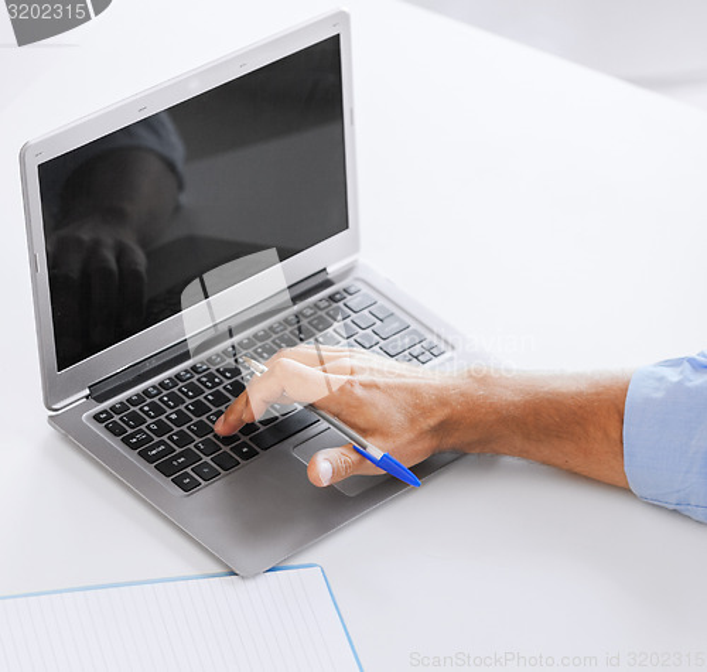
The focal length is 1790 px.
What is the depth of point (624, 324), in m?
1.383
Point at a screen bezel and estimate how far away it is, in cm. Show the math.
Pixel: (127, 115)
Edges: (40, 361), (345, 13)
Size in pixels = √((345 − 40)² + (361 − 13)²) = 463 px
Physical size ≈ 32.7 cm
Depth = focal length × physical size ÷ size in pixels = 1790 × 32.7 ÷ 463 = 126.4 cm
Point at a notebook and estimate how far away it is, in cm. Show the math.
Pixel: (217, 287)
Edges: (212, 62), (238, 572)
Size in pixels = √((238 − 212)² + (572 − 62)²) = 511 px
Physical size ≈ 36.4 cm
Depth = focal length × physical size ÷ size in pixels = 1790 × 36.4 ÷ 511 = 127.5 cm
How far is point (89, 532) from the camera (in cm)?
119.7
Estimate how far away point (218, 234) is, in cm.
130.7
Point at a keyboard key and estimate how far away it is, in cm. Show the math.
Pixel: (283, 429)
Edges: (253, 444), (314, 415)
Size in pixels = √((314 − 253)² + (444 − 415)²) = 68 px
Physical size ≈ 4.8 cm
Depth = focal length × physical size ÷ size in pixels = 1790 × 4.8 ÷ 68 = 126.4 cm
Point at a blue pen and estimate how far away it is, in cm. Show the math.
Pixel: (351, 436)
Edges: (241, 357), (419, 485)
Size in pixels = √((419 − 241)² + (485 − 357)²) = 219 px
Physical size ≈ 14.9 cm
Depth = focal length × physical size ÷ size in pixels = 1790 × 14.9 ÷ 219 = 121.8 cm
